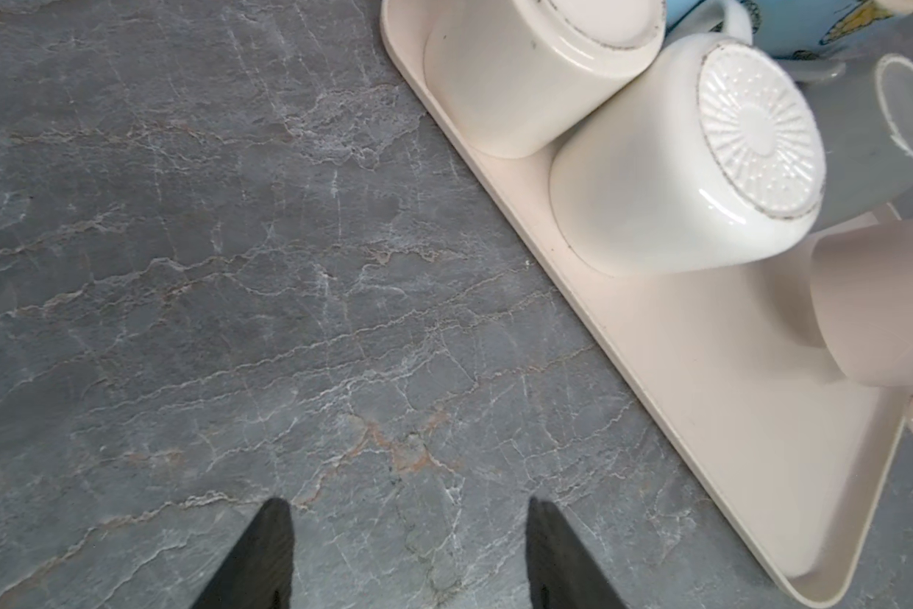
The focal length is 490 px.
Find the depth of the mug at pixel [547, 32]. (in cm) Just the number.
17.8
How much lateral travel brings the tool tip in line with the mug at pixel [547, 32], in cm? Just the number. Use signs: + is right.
5.0
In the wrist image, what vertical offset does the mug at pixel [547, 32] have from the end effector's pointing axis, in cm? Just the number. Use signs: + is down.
-7.0
